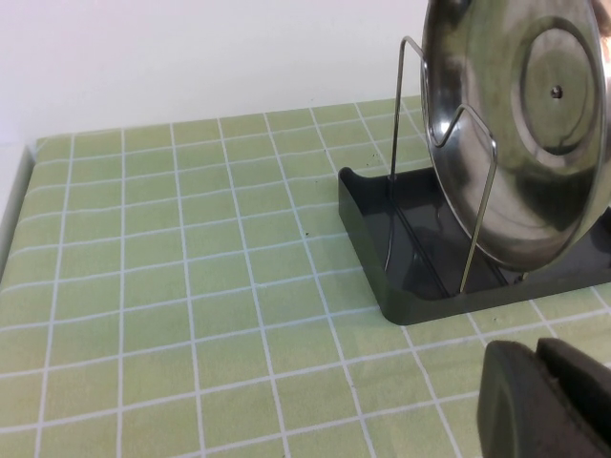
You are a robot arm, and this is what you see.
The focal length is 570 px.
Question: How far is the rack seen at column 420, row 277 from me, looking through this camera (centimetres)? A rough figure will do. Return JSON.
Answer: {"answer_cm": 45}

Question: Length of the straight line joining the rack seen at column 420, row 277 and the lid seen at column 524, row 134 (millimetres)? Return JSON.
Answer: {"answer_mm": 129}

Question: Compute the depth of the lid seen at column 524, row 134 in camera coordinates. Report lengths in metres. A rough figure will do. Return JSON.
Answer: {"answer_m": 0.41}

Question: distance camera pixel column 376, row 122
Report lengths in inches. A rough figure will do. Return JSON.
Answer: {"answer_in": 24}

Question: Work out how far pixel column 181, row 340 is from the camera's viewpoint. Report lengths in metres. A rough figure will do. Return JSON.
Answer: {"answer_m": 0.41}

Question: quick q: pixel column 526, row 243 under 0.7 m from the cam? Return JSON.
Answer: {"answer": true}

